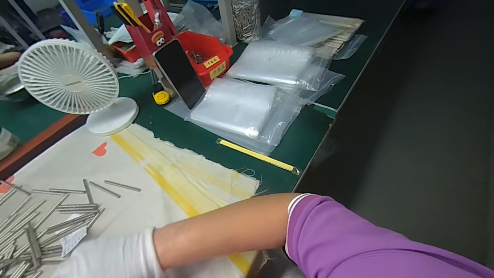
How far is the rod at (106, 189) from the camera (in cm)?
45.6
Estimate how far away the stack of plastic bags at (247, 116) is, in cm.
52.5
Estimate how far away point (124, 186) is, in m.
0.452
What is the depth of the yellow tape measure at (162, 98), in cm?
60.6
